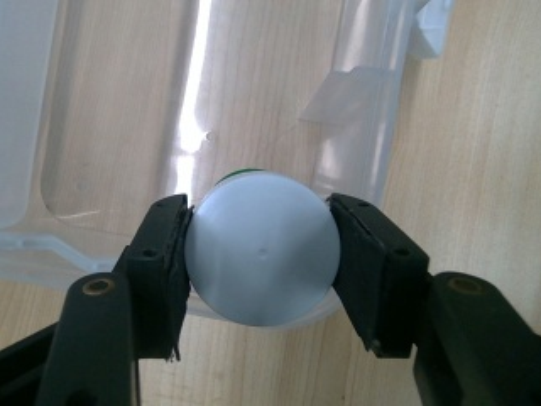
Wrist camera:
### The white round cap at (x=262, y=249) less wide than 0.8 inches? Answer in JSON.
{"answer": false}

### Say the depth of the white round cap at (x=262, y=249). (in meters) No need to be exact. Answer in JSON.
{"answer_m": 0.09}

